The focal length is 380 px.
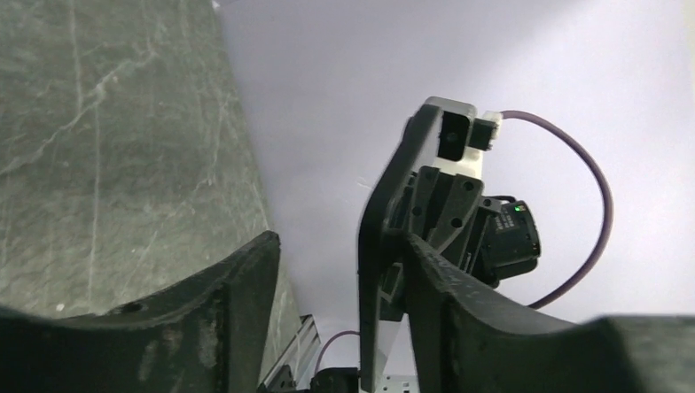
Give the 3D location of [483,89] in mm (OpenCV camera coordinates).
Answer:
(276, -216, 765)

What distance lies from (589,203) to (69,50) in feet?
2.880

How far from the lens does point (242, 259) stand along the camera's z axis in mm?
111

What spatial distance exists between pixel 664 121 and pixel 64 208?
0.965 m

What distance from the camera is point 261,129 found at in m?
0.844

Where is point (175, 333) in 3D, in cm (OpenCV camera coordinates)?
(-2.9, 2.3, 6.5)

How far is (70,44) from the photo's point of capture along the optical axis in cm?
40.2

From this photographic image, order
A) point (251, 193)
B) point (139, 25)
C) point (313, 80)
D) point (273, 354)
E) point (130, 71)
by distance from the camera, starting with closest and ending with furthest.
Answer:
point (130, 71) < point (139, 25) < point (273, 354) < point (251, 193) < point (313, 80)

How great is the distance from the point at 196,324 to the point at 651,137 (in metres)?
0.919

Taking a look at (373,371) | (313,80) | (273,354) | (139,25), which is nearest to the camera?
(373,371)

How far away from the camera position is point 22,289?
0.974ft

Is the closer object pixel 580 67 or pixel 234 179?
pixel 234 179

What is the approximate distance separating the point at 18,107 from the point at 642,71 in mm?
954

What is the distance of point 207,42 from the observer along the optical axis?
716 mm

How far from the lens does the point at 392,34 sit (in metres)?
0.783

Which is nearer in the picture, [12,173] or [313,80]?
[12,173]

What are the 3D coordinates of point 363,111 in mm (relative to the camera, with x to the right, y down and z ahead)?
(33, -180, 805)

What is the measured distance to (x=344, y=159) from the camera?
820 millimetres

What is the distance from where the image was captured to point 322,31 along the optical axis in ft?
2.643

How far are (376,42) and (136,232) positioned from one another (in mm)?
591

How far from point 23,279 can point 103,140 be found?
168mm

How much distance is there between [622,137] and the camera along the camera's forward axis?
73.8 cm
